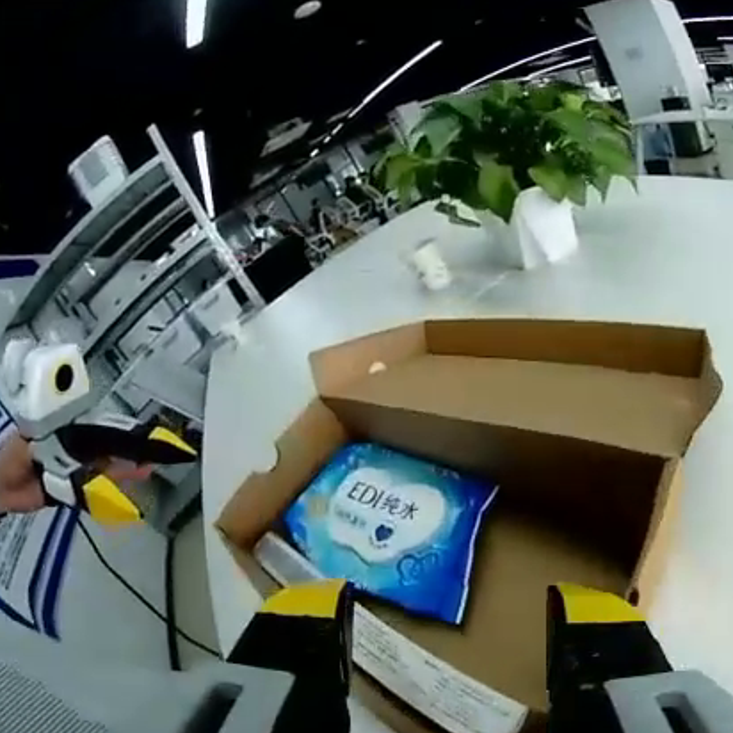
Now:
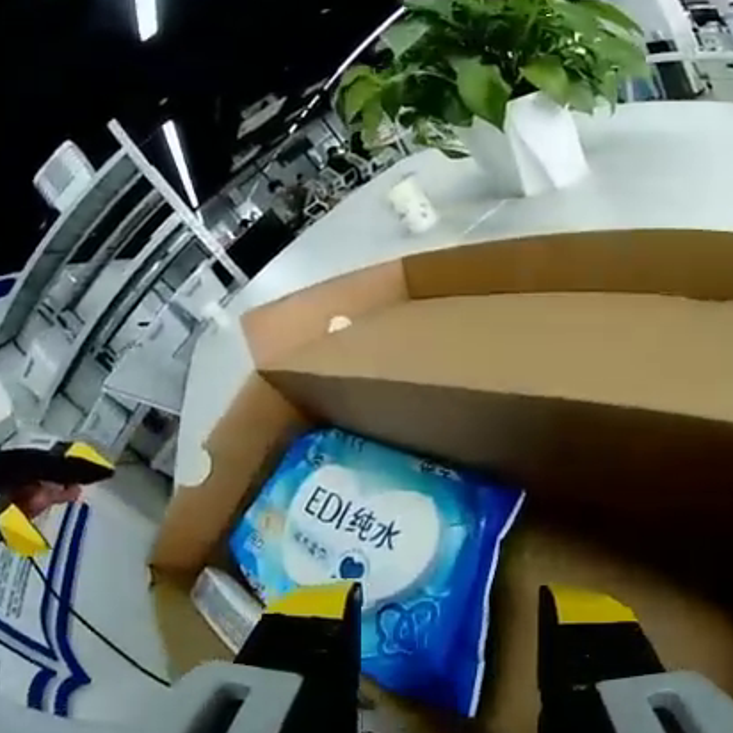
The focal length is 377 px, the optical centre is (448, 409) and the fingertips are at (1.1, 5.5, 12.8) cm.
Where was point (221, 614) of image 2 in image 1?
[280, 564]
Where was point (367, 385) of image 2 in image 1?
[400, 413]
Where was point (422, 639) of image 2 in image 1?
[428, 575]
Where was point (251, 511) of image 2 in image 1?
[303, 496]
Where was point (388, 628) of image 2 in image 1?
[406, 570]
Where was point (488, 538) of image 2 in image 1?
[474, 513]
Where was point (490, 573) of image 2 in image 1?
[473, 533]
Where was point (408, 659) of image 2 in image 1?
[418, 588]
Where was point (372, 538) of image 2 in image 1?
[399, 512]
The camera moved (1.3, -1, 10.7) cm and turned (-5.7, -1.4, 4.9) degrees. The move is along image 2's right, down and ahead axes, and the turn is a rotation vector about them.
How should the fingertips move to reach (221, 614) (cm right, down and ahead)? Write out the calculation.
Match in image 1: (280, 564)
Lens distortion: too large to triangulate
Depth by eye ≈ 15.6 cm
Right of the camera ≈ -12.4 cm
Down from the camera ≈ 11.2 cm
From the fingertips = (right, down, depth) − fingertips = (-12.4, 11.2, 15.6) − (1.1, 5.5, 12.8) = (-13.5, 5.7, 2.8) cm
Would the fingertips close on that exact spot? no
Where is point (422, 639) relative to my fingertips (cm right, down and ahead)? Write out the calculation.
Match in image 1: (428, 575)
Lens distortion: too large to triangulate
Depth by eye ≈ 13.6 cm
Right of the camera ≈ -1.1 cm
Down from the camera ≈ 9.6 cm
From the fingertips = (right, down, depth) − fingertips = (-1.1, 9.6, 13.6) − (1.1, 5.5, 12.8) = (-2.2, 4.1, 0.8) cm
Would the fingertips close on that exact spot? no
